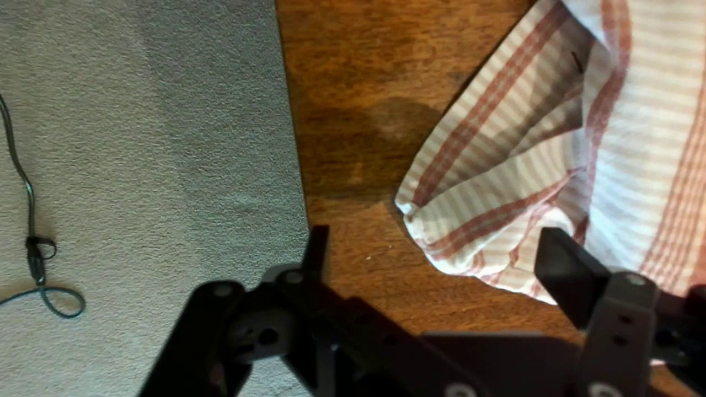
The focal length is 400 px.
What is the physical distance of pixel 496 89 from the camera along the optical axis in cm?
18.1

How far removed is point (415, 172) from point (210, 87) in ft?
2.518

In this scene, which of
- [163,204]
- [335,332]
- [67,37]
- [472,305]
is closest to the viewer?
[335,332]

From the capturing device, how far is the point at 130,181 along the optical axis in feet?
2.903

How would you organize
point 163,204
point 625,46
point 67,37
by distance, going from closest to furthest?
point 625,46 < point 67,37 < point 163,204

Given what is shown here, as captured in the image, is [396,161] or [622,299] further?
[396,161]

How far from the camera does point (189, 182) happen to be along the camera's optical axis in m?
0.901

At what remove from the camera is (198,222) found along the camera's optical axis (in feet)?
3.064

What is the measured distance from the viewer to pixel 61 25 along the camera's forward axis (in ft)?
2.529

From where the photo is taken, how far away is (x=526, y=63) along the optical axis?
0.590 ft

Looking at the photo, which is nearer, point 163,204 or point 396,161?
point 396,161

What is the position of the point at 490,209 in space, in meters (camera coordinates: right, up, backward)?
(0.060, -0.004, -0.180)

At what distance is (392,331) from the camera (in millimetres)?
88

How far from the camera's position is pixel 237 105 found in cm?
86.5

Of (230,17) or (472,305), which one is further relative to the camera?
(230,17)

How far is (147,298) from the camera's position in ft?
3.227

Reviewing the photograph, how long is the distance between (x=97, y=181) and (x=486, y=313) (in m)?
0.914

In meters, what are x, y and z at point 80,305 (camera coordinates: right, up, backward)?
(-0.662, -0.254, -0.971)

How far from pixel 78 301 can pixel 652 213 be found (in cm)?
114.7

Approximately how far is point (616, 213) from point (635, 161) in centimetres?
2.4

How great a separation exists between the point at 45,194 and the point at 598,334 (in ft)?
3.500

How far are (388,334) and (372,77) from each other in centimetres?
12.1

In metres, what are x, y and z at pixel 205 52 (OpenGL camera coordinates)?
(-0.307, 0.300, -0.823)
